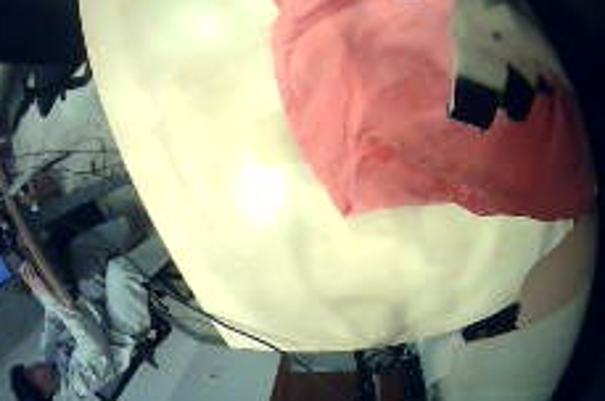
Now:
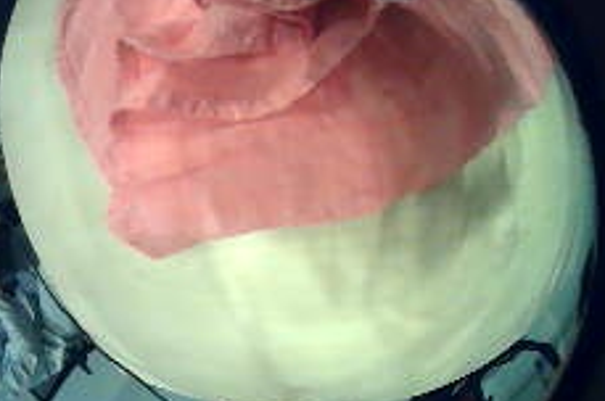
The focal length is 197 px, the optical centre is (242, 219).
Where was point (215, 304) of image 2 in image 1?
[358, 248]
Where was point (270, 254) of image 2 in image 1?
[393, 212]
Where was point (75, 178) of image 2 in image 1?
[263, 179]
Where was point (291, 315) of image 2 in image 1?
[399, 247]
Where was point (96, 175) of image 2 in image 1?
[288, 177]
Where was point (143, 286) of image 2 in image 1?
[308, 246]
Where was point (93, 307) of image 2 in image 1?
[239, 279]
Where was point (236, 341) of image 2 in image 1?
[364, 274]
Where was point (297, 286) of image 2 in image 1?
[404, 228]
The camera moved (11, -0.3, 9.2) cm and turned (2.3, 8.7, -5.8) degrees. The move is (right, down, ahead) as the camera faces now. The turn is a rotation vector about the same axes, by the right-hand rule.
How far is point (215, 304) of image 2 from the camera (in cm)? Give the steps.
Match in image 1: (358, 248)
Lens distortion: too large to triangulate
Estimated depth ≈ 12.0 cm
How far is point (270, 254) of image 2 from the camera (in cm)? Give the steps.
Match in image 1: (393, 212)
Lens distortion: too large to triangulate
Estimated depth ≈ 9.7 cm
